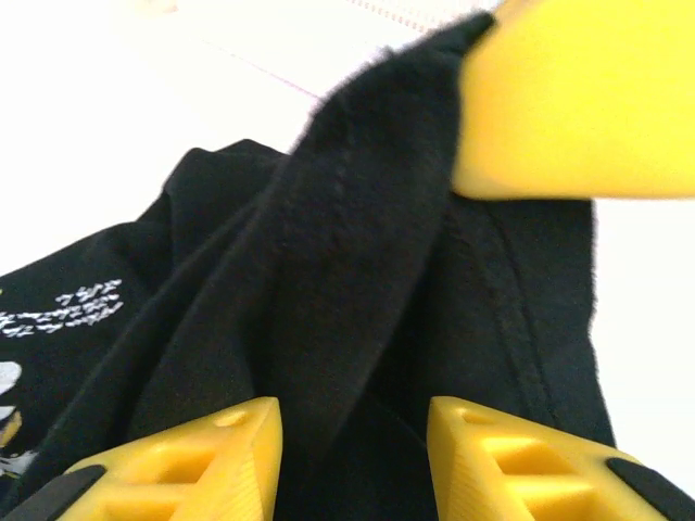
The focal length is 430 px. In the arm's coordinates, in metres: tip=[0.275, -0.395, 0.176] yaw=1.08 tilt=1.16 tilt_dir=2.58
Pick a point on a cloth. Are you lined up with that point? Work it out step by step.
Cloth: at (348, 283)
Where the gripper would land if it went straight down: (355, 418)
Gap right in the image ≈ -0.006 m
Gap up in the image ≈ 0.011 m
Image right, in the arm's axes = (cos(yaw), sin(yaw)) = (cos(1.08), sin(1.08)) = (0.471, 0.882)
Image up, in the arm's axes = (-sin(yaw), cos(yaw)) = (-0.882, 0.471)
Move = gap right × image right + gap up × image up = -0.006 × (0.471, 0.882) + 0.011 × (-0.882, 0.471) = (-0.013, 0.000) m
Goal = tip + move = (0.275, -0.395) + (-0.013, 0.000) = (0.262, -0.395) m
Length of the move = √((-0.013)² + 0.000²) = 0.013 m
Lined up (within 0.02 m)? 0.013 < 0.02, so yes
